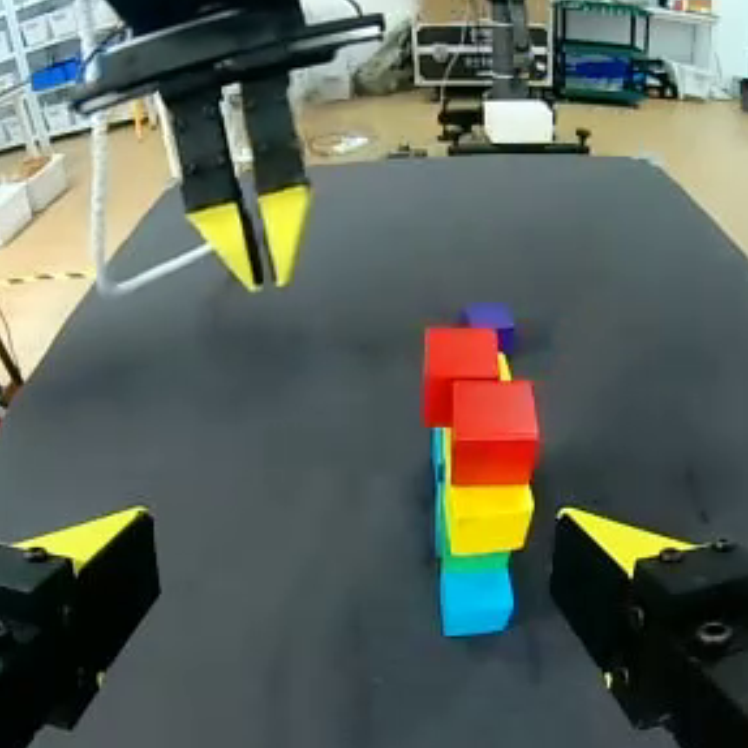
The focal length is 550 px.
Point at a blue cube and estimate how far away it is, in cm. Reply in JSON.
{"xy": [475, 598], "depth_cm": 22.0}
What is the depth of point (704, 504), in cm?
27.2
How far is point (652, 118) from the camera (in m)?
3.243
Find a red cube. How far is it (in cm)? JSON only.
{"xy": [493, 433], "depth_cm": 18.8}
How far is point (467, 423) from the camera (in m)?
0.192
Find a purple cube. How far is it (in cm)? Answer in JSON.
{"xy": [488, 311], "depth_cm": 39.1}
